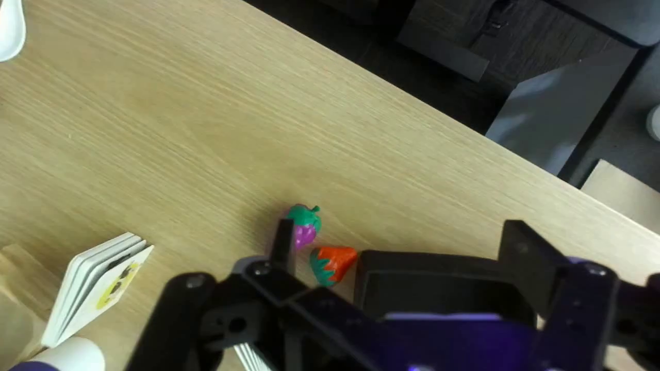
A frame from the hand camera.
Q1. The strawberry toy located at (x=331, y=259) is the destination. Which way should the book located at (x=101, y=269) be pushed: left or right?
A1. Right

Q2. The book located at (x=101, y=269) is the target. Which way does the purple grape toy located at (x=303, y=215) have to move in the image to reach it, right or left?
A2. Left

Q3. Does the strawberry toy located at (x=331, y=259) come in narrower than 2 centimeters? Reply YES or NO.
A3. NO

